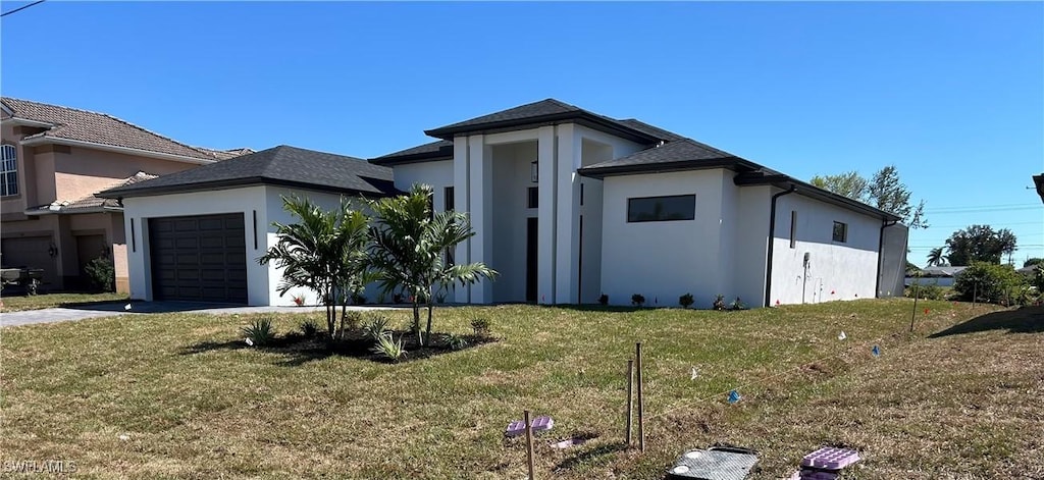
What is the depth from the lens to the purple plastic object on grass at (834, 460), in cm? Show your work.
Opposite edges: (804, 456), (858, 460)
Real size across the view ≈ 34.9 cm
Size in pixels = √((858 - 804)² + (460 - 456)²) = 54 px
Focal length ≈ 540 px
Depth = focal length × real size / size in pixels = 540 × 34.9 / 54 = 349.0 cm
